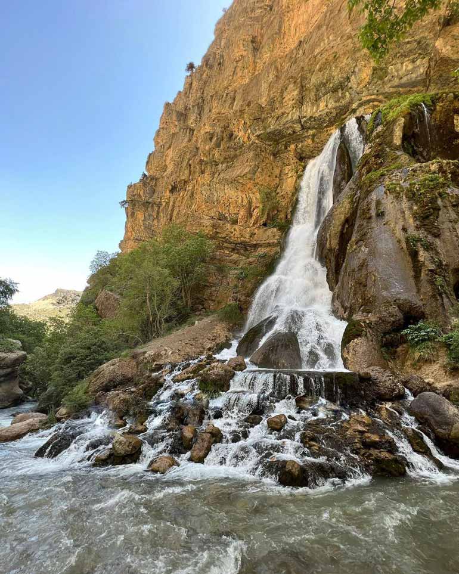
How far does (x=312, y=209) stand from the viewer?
84.4 ft

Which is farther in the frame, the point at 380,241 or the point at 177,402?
the point at 380,241

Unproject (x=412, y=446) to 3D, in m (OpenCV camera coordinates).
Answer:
(4.55, 3.95, 7.18)

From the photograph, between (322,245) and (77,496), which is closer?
(77,496)

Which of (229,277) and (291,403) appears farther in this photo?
(229,277)

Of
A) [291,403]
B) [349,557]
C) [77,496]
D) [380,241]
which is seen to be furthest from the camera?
[380,241]

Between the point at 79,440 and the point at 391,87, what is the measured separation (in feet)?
109

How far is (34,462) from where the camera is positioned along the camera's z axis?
317 inches

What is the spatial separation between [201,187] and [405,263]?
26910 mm

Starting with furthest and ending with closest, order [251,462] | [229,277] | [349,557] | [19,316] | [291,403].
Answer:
[19,316] > [229,277] > [291,403] > [251,462] > [349,557]

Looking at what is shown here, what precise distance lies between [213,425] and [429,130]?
66.1ft

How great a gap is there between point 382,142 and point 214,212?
58.9 ft

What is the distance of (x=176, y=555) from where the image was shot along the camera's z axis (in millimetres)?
4234

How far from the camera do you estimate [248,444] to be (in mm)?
7605

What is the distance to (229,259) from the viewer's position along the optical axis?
29.6 meters

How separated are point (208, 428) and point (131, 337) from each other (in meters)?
15.7

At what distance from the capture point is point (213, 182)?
3319 centimetres

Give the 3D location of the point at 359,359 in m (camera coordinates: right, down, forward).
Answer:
(5.09, 2.84, 11.30)

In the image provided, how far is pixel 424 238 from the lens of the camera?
40.4 feet

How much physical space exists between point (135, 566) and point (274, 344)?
1029 cm

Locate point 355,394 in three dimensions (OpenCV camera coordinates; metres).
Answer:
(4.02, 3.42, 9.22)

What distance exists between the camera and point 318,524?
15.9 feet

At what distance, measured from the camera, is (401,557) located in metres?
4.09
